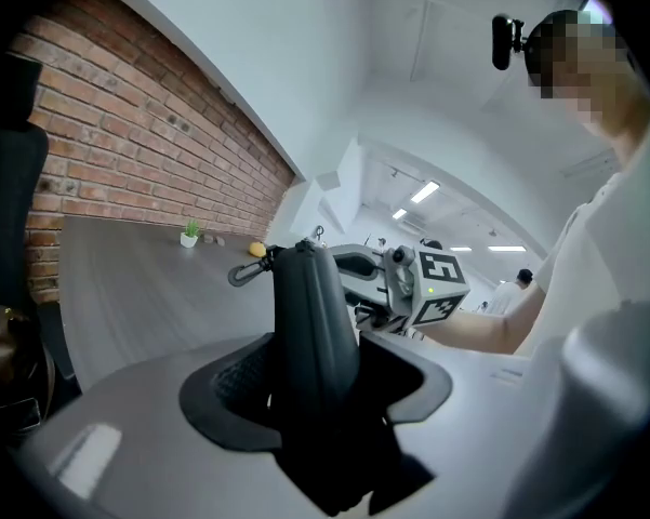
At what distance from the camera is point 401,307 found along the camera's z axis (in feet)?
0.583

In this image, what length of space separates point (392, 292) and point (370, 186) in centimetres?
549.5

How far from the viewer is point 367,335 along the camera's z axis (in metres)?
0.100

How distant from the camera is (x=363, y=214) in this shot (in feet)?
18.944

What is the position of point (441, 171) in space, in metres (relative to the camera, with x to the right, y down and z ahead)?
(1.181, -0.874, 1.315)

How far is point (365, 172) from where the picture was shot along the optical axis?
4.090 meters

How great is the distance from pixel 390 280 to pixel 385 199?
599.9 cm

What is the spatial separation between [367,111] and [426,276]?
202.8 cm

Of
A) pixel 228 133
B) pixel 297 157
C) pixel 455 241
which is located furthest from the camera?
pixel 455 241

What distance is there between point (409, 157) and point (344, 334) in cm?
190.8

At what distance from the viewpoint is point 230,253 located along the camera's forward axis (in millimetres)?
731

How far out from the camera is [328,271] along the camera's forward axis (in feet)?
0.369

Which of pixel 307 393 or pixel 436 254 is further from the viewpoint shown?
pixel 436 254

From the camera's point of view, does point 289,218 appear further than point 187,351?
Yes

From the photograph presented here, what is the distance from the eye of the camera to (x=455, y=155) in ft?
4.019

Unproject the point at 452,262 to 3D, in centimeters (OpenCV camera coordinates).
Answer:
(16.7, 0.5, 18.3)

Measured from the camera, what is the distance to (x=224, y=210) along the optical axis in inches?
35.44
